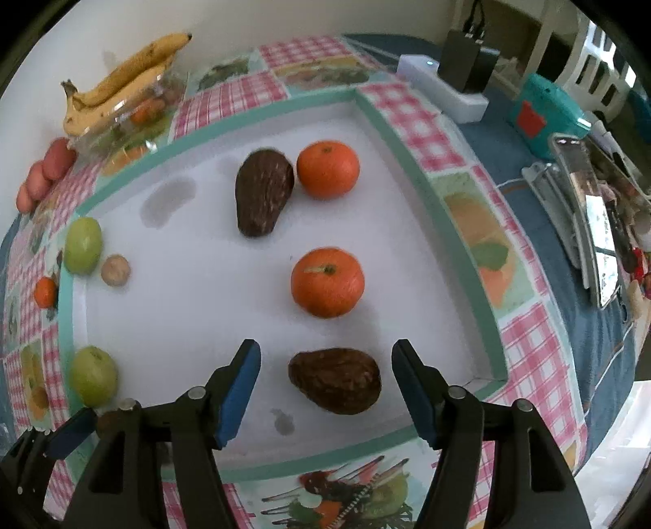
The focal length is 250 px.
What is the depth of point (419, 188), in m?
0.140
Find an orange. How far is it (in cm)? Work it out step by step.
Position in the image: (328, 281)
Edge pixels: (290, 283), (364, 283)
Size in the image = 364 - 290 = 74 px
True size ≈ 3.6 cm
Depth = focal length · true size / size in the image = 250 · 3.6 / 74 = 12.2 cm
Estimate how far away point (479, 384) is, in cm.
11.6
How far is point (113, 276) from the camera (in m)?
0.135
